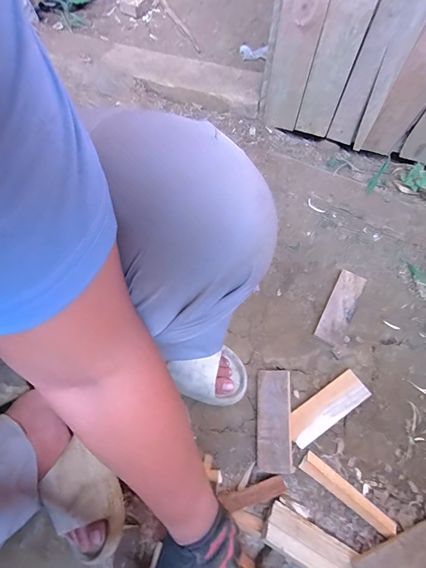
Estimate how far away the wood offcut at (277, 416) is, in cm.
61.2
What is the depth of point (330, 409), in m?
0.625
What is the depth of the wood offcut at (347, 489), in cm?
58.0
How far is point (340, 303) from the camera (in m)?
0.705
